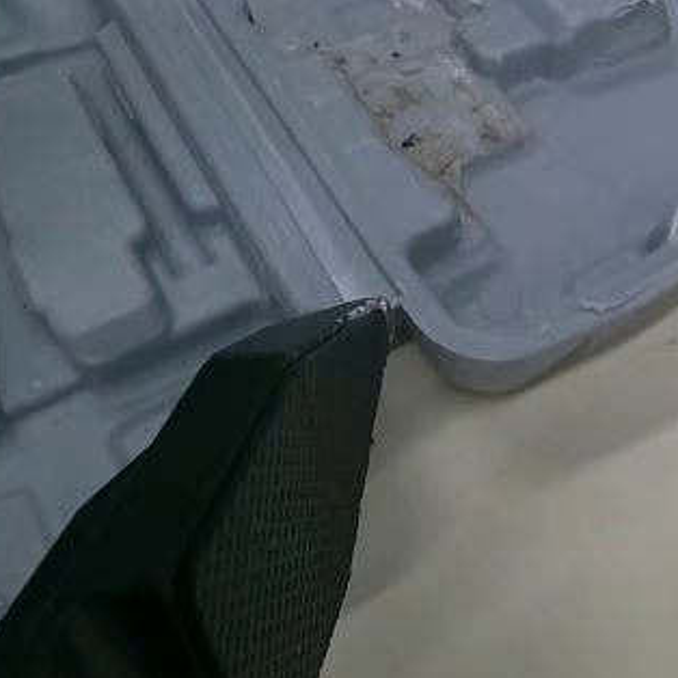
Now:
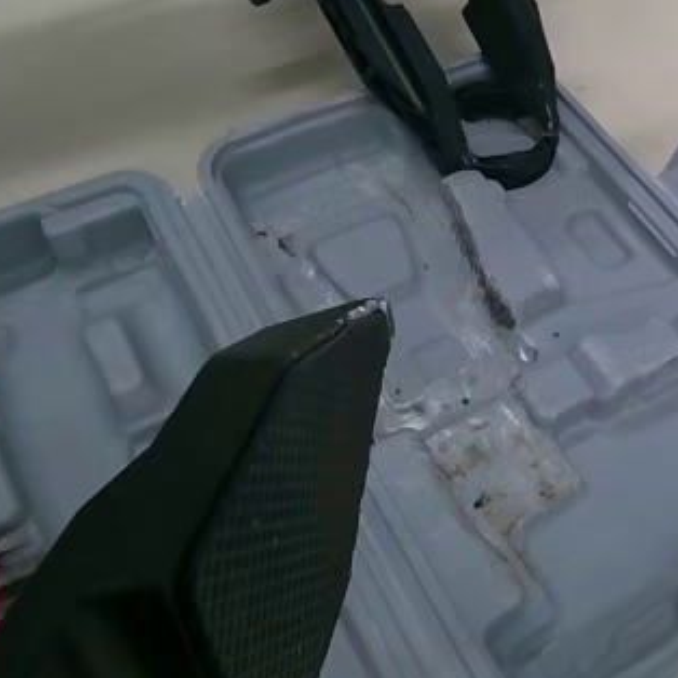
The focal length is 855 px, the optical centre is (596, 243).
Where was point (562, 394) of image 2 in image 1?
[510, 36]
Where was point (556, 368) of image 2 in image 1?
[503, 15]
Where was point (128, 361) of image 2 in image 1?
out of view
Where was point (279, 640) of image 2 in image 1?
on the gripper
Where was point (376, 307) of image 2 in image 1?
on the gripper
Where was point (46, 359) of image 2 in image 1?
out of view
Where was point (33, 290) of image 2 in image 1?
out of view
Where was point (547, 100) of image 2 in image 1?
out of view
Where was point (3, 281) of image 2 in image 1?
out of view
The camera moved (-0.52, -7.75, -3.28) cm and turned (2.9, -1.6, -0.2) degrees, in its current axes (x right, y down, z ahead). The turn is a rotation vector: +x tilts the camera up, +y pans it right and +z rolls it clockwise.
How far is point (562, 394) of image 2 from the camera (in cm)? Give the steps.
In image 1: (510, 36)
Lens distortion: small
With the camera's turn undone = (510, 36) rotated by (-2.9, 1.6, 0.2) degrees = (535, 81)
Shift in y = 81 − 394 = -313 px
Pixels from centre = 81 − 243 = -162 px
Depth = (focal length × move down − pixels from centre × move ahead) / shift = (855 × (-7.75) − (-162) × (-3.28)) / (-313) = (-6626.25 − 531.36) / (-313) = -7157.61 / (-313) = 22.9 cm
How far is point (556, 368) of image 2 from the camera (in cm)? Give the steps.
In image 1: (503, 15)
Lens distortion: small
With the camera's turn undone = (503, 15) rotated by (-2.9, 1.6, 0.2) degrees = (529, 61)
Shift in y = 61 − 368 = -307 px
Pixels from centre = 61 − 243 = -182 px
Depth = (focal length × move down − pixels from centre × move ahead) / shift = (855 × (-7.75) − (-182) × (-3.28)) / (-307) = (-6626.25 − 596.96) / (-307) = -7223.21 / (-307) = 23.5 cm
